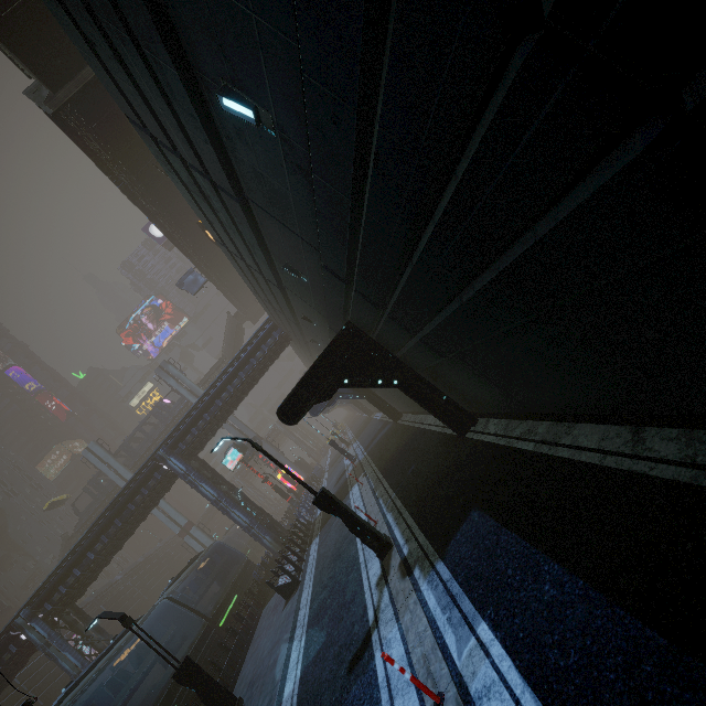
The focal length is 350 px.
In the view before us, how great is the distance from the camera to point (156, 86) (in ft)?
19.6

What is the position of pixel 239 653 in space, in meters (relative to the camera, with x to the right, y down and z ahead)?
(-5.09, 13.53, 15.88)

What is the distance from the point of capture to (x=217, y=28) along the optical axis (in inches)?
161

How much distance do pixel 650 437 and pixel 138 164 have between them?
93.5 feet

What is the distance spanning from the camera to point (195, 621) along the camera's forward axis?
713 inches

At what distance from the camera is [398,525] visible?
34.3 feet

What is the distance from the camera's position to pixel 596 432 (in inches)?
225

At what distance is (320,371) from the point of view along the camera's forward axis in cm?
1056

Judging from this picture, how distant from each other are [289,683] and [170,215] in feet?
97.4

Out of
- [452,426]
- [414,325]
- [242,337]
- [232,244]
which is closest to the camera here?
[414,325]

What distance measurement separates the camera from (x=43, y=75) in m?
16.4

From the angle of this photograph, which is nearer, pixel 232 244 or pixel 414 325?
pixel 414 325

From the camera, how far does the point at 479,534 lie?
6637 millimetres

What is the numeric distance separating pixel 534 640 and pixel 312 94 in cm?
666

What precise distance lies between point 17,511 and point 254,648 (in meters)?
79.7

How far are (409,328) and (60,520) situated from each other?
95.4 m

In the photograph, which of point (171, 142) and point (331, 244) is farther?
point (171, 142)

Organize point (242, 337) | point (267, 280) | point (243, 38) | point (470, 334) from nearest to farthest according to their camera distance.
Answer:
point (243, 38) → point (470, 334) → point (267, 280) → point (242, 337)

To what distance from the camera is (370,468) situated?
66.3 ft

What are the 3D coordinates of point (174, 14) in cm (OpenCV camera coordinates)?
(-223, -422, 441)

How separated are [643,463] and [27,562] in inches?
3886

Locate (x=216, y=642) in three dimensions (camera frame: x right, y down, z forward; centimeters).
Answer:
(-678, 1441, 1756)
